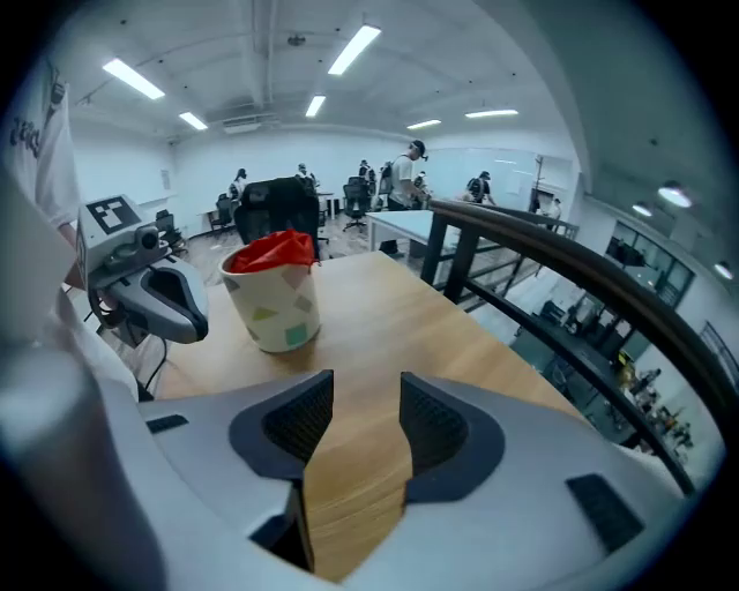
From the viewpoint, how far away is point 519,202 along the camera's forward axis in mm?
2980

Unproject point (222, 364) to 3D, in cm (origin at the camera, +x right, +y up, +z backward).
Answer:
(-31.2, -16.3, -30.4)

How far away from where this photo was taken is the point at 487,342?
0.364 metres

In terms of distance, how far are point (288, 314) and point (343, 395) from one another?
0.175 m

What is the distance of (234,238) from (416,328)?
192.60 inches

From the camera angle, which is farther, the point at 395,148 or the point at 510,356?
the point at 395,148

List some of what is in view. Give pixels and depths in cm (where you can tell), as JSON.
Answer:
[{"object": "container", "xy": [273, 293], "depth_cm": 26.8}, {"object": "black railing", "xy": [543, 260]}]

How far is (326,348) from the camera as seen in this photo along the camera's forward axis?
363 millimetres

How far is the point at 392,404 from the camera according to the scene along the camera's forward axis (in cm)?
26.4

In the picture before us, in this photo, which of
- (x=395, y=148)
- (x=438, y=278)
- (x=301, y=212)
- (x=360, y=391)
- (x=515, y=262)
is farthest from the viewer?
(x=395, y=148)

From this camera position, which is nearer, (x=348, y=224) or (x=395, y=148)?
(x=348, y=224)

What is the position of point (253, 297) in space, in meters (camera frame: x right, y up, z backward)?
(-0.183, -0.012, -0.259)

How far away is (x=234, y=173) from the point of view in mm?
3557

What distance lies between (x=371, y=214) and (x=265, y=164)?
174.52 inches

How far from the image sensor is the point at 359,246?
3.012 meters

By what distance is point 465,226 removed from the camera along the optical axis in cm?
49.1

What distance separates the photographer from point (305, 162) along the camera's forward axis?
4.149 meters

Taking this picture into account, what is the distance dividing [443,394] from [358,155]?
611.2 cm
